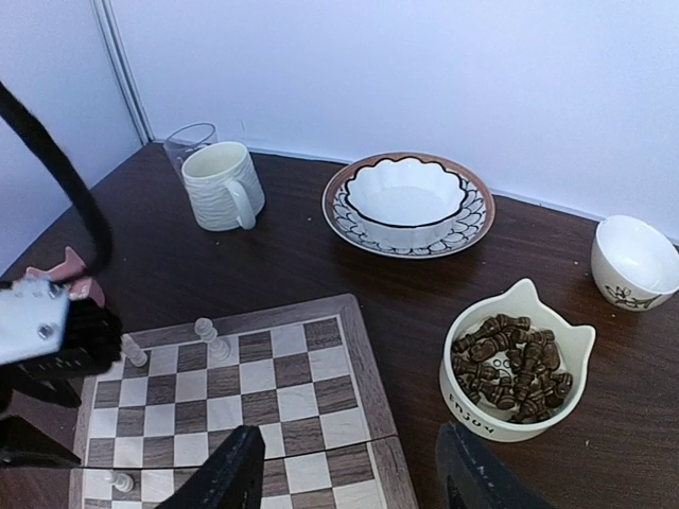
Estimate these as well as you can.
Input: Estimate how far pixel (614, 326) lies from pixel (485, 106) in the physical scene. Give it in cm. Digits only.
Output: 31
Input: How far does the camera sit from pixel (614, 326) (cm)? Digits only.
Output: 31
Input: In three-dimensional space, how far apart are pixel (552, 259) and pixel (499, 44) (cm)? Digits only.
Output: 27
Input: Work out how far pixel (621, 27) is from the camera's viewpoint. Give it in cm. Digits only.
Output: 27
